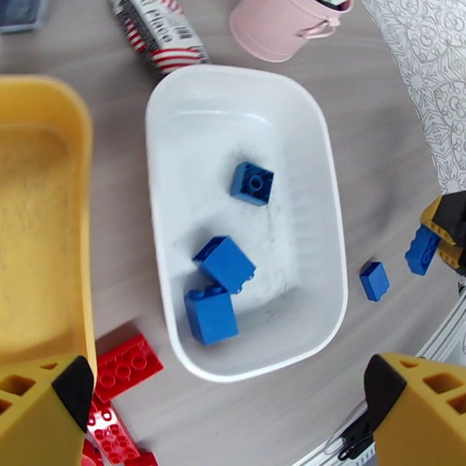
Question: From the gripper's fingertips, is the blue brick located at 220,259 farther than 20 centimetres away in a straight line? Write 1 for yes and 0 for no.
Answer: 0

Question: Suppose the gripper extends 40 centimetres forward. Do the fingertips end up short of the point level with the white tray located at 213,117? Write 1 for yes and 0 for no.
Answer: 0

